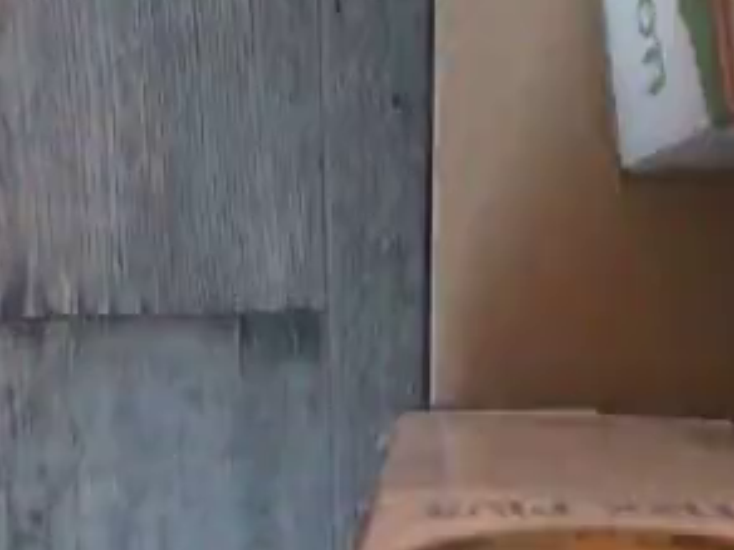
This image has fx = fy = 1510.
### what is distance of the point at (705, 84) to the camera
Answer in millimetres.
228 millimetres

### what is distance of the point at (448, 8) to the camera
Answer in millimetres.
309 millimetres

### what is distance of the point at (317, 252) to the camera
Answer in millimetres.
386 millimetres

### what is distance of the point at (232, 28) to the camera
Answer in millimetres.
389 millimetres

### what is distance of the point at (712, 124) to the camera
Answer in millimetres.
230 millimetres

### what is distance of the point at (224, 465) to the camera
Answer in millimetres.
385 millimetres

